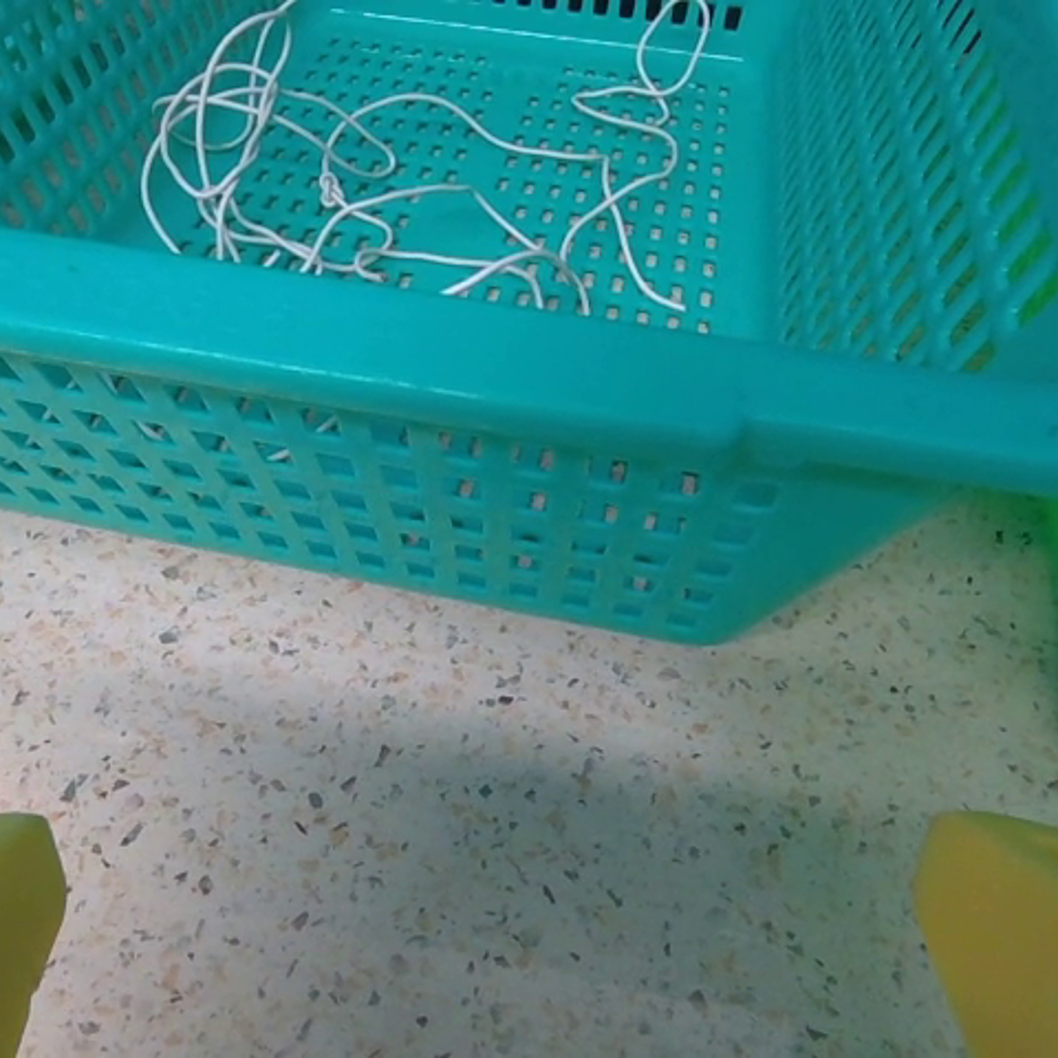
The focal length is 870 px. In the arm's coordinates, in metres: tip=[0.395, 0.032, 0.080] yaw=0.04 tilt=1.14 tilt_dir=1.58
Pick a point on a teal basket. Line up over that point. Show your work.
Teal basket: at (913, 225)
Spot straight below the gripper: (468, 997)
Error right in the picture ≈ 0.089 m
Error up in the picture ≈ 0.128 m
Picture right, in the arm's axes = (cos(yaw), sin(yaw)) = (cos(0.04), sin(0.04)) = (0.999, 0.040)
Picture up, in the arm's axes = (-sin(yaw), cos(yaw)) = (-0.040, 0.999)
Move = error right * picture right + error up * picture up = 0.089 * (0.999, 0.040) + 0.128 * (-0.040, 0.999) = (0.084, 0.131) m
Goal = tip + move = (0.395, 0.032) + (0.084, 0.131) = (0.479, 0.163) m
Length of the move = sqrt(0.084^2 + 0.131^2) = 0.156 m
Lined up to begin with (within 0.02 m)? 0.156 >= 0.02, so no
